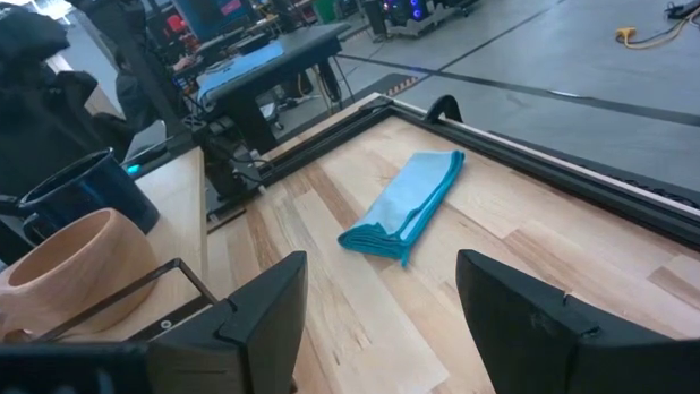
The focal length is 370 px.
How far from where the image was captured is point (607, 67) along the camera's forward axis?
2.34 meters

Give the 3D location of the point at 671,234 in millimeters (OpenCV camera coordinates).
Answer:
(287, 34, 327)

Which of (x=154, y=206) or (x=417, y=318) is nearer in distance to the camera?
(x=417, y=318)

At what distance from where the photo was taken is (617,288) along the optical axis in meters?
0.31

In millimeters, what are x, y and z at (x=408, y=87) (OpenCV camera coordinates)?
(534, -1000, 3376)

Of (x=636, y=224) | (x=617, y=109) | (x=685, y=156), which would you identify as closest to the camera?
(x=636, y=224)

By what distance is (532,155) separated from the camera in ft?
1.54

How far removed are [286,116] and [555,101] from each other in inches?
98.82

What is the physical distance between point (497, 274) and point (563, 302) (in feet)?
0.05

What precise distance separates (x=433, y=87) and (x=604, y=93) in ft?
4.35

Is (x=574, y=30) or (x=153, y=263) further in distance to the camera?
(x=574, y=30)

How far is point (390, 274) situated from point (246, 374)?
0.37 meters

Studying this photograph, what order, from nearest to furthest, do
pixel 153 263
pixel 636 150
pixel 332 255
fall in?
pixel 153 263, pixel 332 255, pixel 636 150

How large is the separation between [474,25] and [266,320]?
4.62 meters

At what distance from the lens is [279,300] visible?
76 mm

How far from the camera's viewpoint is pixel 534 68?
107.36 inches

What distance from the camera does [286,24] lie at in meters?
1.45

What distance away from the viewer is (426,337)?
1.115 feet

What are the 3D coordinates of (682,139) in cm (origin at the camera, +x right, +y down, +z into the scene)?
(147.1, -25.3, 162.6)

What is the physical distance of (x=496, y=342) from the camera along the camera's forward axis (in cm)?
8.3

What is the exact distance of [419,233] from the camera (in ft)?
1.49

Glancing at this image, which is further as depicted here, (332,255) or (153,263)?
(332,255)

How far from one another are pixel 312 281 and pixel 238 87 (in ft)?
2.39
